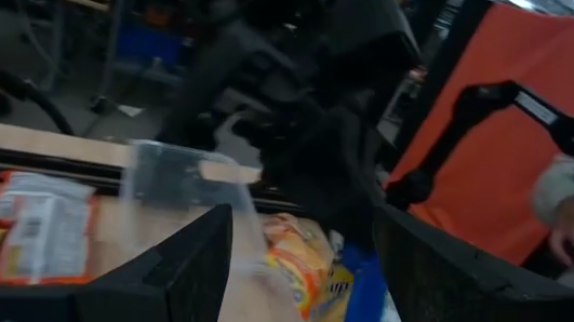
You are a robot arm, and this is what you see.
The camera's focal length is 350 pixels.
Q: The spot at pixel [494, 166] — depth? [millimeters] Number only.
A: 2670
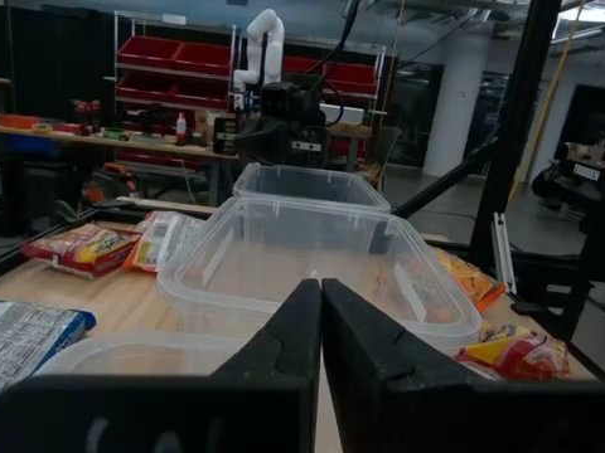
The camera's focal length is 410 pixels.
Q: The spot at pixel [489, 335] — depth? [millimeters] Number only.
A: 427
